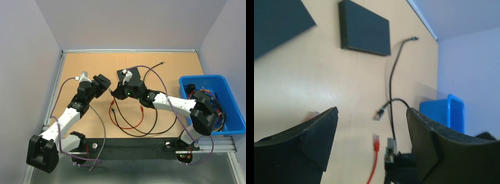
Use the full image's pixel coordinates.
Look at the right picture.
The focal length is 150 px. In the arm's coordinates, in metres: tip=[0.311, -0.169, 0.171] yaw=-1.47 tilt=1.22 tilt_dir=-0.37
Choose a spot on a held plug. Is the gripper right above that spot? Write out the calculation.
Held plug: pixel (391, 150)
Spot straight below the gripper: (298, 110)
Gap right in the image ≈ 0.016 m
Gap up in the image ≈ -0.040 m
Image right, in the arm's axes = (cos(yaw), sin(yaw)) = (cos(-1.47), sin(-1.47)) = (0.101, -0.995)
Image up, in the arm's axes = (-sin(yaw), cos(yaw)) = (0.995, 0.101)
Move = gap right × image right + gap up × image up = 0.016 × (0.101, -0.995) + (-0.040) × (0.995, 0.101) = (-0.038, -0.020) m
New position = tip + move = (0.311, -0.169) + (-0.038, -0.020) = (0.273, -0.189) m
Length of the move = √((-0.038)² + (-0.020)²) = 0.043 m
Lined up (within 0.02 m)? 0.043 ≥ 0.02, so no
